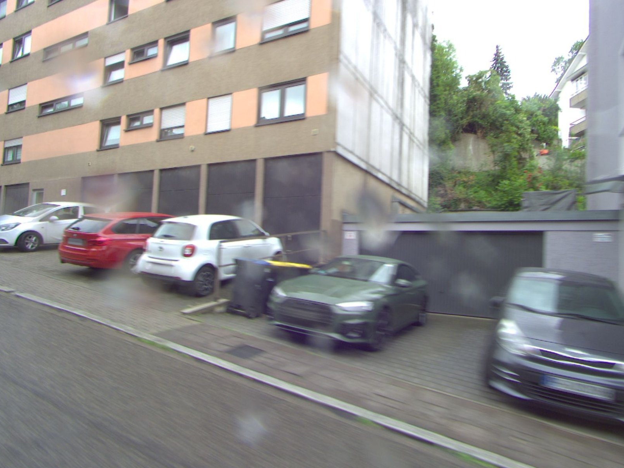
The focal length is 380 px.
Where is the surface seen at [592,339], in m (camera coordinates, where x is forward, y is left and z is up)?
(3.85, -2.96, -1.07)

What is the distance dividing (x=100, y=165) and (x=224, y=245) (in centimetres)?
1153

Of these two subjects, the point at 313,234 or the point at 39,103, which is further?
the point at 39,103

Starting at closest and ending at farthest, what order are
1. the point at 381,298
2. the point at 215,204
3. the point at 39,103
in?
the point at 381,298 < the point at 215,204 < the point at 39,103

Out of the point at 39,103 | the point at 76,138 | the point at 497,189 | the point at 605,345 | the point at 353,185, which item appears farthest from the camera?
the point at 497,189

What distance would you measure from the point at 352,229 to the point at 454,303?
3.58 metres

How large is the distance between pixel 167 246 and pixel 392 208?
392 inches

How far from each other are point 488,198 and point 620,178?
1547cm

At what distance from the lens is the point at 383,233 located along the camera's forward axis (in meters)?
11.2

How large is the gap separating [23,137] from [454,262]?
853 inches

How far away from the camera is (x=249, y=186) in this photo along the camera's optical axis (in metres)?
12.8

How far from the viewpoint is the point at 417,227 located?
1061 cm

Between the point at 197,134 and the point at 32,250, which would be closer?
the point at 32,250

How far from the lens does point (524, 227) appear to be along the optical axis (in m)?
9.23

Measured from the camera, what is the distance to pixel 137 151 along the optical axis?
15.8m

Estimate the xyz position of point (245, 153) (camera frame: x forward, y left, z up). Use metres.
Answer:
(12.94, 2.18, 2.55)

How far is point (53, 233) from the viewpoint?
12.4m

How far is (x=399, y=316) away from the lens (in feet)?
21.7

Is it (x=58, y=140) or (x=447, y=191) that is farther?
(x=447, y=191)

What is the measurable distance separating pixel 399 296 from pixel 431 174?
18017mm

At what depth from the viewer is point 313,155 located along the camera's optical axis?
461 inches

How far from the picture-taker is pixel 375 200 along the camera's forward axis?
1411cm

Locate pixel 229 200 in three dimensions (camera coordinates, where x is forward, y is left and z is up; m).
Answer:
(13.26, 2.77, 1.09)
